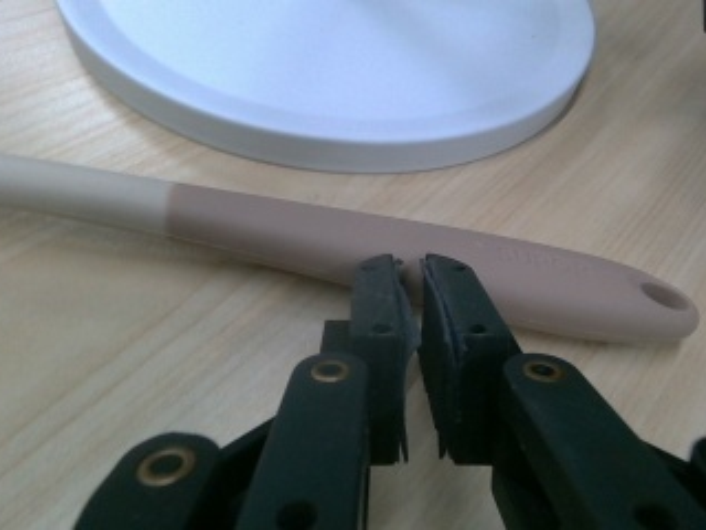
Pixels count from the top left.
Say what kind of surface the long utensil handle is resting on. A light wood-grain surface.
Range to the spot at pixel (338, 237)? About 0.095m.
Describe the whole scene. A black two-fingered gripper reaches in from the bottom of the view over a light wood-grain surface. In front of it lies a long handle, mostly dusty pink with a beige section at the left and a hole near its right end. Behind the handle is a round, flat white object with a raised rim, partly cut off by the top of the photo.
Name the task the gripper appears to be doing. Reaching to grasp a utensil handle.
